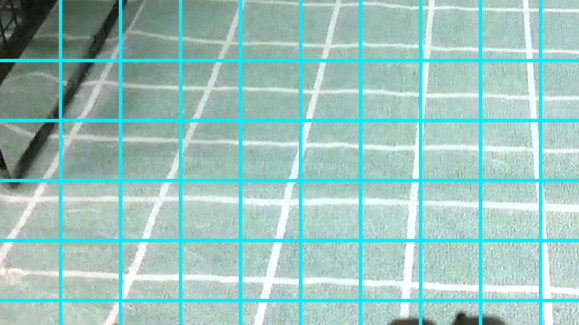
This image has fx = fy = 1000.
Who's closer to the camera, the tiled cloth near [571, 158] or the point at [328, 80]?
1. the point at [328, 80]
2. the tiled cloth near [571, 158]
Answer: 2. the tiled cloth near [571, 158]
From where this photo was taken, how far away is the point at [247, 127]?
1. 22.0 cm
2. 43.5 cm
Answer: 2. 43.5 cm
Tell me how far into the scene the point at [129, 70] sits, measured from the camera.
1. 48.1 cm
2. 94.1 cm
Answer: 1. 48.1 cm
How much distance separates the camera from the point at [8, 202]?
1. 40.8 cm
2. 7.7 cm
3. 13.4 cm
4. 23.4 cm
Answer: 1. 40.8 cm
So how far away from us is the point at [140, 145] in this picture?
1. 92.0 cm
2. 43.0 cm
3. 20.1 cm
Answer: 2. 43.0 cm
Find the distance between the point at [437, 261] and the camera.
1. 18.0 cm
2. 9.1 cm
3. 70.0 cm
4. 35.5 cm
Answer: 4. 35.5 cm
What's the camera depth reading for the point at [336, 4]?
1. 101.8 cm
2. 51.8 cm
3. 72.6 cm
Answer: 2. 51.8 cm
